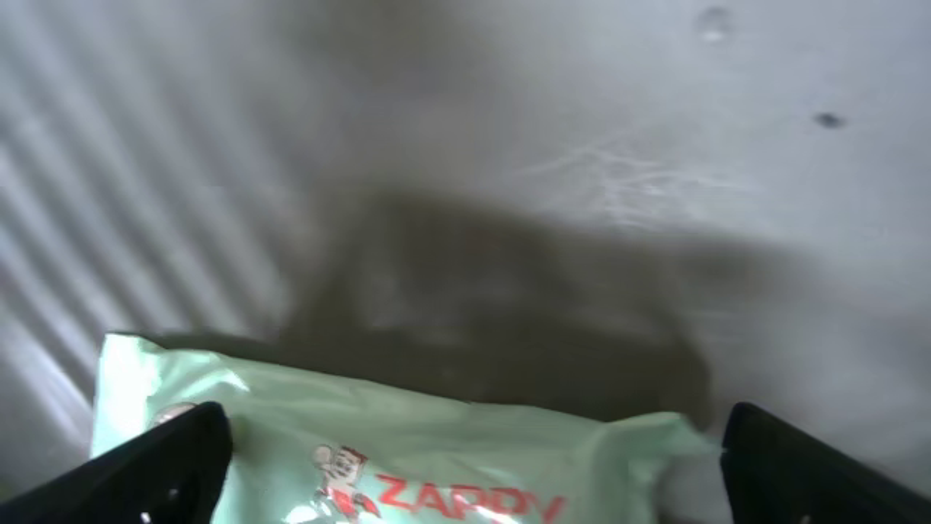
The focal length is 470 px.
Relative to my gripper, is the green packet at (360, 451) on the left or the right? left
